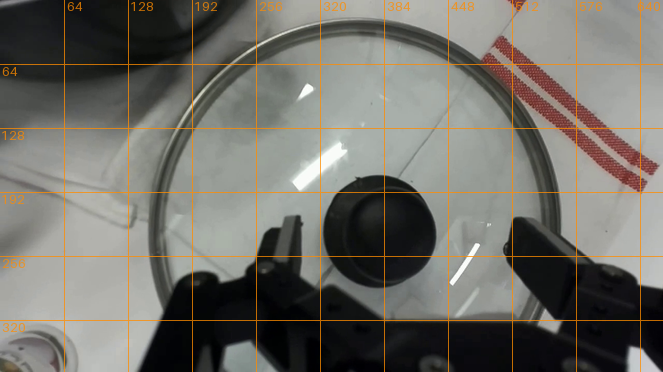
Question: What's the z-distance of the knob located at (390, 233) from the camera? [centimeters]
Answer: 20.5 cm

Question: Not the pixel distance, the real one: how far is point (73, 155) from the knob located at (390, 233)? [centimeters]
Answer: 18.7 cm

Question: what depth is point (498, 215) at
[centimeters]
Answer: 25.1 cm

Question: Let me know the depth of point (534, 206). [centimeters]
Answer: 25.3 cm

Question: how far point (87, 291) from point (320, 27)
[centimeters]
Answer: 21.2 cm

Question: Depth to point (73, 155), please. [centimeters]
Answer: 22.0 cm

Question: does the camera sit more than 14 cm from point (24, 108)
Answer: yes

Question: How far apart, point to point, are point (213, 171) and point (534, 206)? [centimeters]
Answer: 21.0 cm

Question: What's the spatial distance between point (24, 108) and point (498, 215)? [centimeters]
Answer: 29.4 cm

